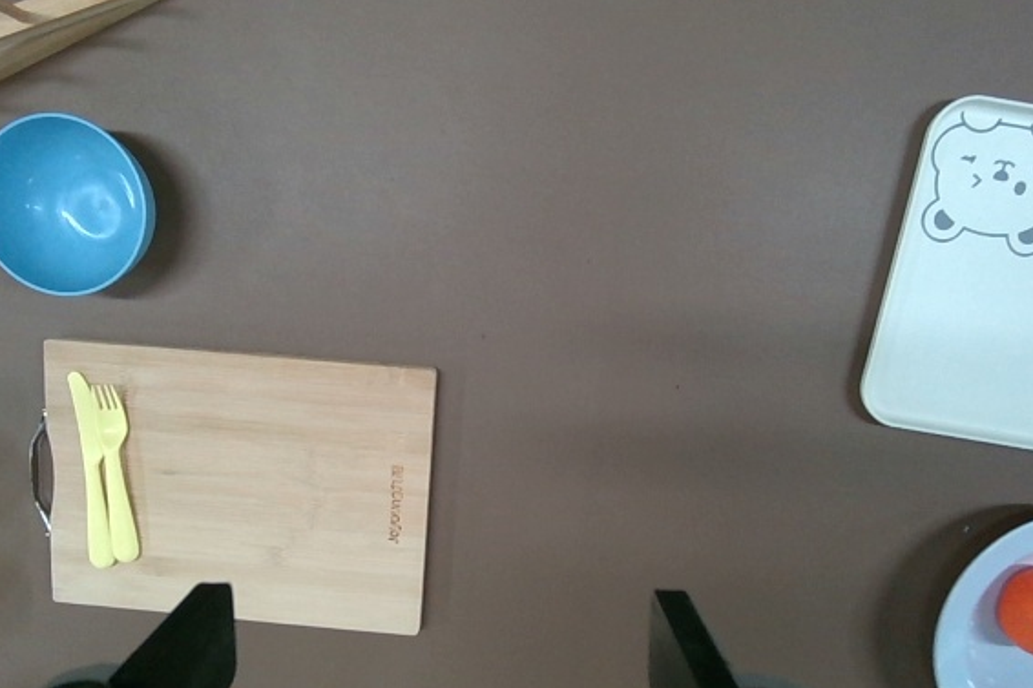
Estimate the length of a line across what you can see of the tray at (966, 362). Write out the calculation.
Actual size ~ 27.3 cm
Edges: (963, 99), (963, 437)
Apparent size = 437 - 99 = 338 px
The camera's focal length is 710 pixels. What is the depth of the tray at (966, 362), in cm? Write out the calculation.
Distance from the camera = focal length * actual size / apparent size = 710 * 27.3 / 338 = 57.3 cm
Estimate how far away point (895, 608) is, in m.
0.622
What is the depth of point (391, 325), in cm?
59.1
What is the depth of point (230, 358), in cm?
58.6
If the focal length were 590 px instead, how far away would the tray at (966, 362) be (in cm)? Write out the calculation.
Distance from the camera = focal length * actual size / apparent size = 590 * 27.3 / 338 = 47.7 cm
